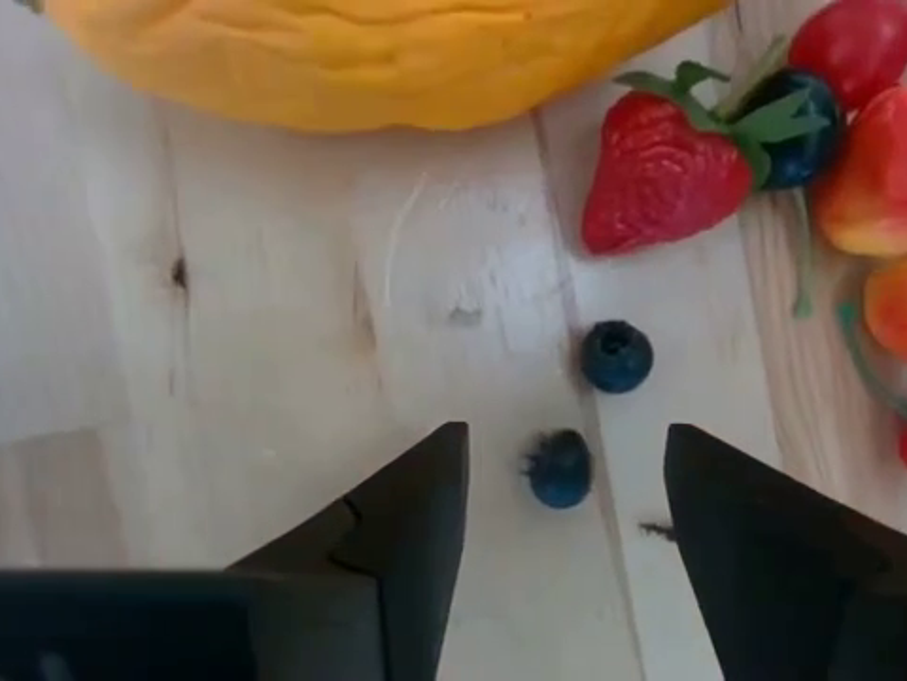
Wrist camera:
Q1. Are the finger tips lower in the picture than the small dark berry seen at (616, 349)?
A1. yes

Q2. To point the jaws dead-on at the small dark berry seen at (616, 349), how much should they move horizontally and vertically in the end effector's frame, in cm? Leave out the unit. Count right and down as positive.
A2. (1, -1)

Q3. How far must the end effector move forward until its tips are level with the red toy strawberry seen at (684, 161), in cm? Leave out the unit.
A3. 2

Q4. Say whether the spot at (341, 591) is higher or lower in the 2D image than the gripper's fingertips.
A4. lower

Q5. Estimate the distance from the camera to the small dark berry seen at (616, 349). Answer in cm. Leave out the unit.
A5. 13

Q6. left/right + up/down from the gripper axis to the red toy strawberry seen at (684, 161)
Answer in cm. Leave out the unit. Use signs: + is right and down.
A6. (2, -5)

